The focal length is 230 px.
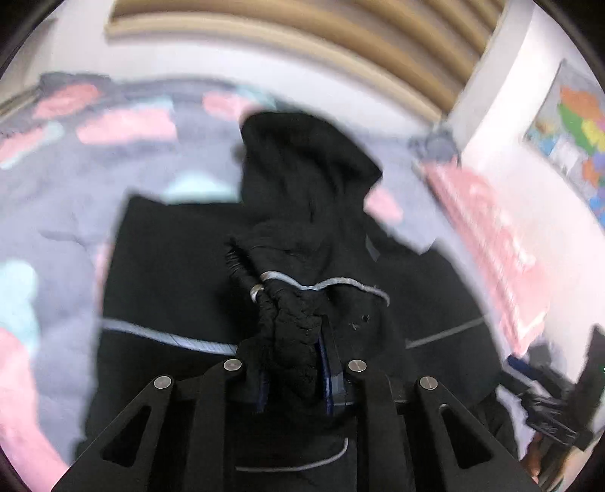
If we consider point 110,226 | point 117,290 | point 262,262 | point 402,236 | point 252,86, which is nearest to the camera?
point 262,262

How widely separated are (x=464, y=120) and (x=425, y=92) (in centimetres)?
22.1

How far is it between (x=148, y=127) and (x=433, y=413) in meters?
0.56

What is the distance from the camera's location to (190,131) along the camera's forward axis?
399 millimetres

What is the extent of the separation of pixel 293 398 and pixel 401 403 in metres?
0.04

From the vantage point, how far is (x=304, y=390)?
0.265 ft

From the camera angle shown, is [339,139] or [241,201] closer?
[241,201]

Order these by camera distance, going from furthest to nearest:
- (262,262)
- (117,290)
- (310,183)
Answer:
(310,183) > (117,290) > (262,262)

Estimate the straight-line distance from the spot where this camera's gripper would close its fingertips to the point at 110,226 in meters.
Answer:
0.24

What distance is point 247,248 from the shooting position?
0.416ft

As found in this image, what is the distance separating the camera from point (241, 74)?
23.12 inches

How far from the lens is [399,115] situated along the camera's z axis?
0.78 m

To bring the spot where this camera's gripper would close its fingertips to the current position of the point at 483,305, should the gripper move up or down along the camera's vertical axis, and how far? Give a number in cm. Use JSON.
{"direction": "down", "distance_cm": 7.7}

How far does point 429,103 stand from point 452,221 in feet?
1.81

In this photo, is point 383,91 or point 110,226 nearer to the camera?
point 110,226

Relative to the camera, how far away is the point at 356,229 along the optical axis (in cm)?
35.1

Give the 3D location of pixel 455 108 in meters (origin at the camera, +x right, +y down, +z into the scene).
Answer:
(0.717, -0.673, 0.715)

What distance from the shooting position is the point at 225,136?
0.44 meters

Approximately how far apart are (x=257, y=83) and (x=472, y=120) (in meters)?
0.89

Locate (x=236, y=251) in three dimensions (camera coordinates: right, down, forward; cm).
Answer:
(-3.5, -0.3, 13.1)

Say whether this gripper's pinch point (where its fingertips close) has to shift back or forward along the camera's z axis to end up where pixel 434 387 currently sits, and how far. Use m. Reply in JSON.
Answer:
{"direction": "back", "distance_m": 0.070}

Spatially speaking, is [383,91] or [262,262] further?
[383,91]

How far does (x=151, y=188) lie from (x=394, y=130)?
0.95 metres

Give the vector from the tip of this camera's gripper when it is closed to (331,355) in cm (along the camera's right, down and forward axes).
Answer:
(1.3, 0.2, -4.9)

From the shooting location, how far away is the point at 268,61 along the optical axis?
566mm

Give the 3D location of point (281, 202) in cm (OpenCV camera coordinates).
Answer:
(-2.1, -7.4, 31.2)

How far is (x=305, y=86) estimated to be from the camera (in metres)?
0.66
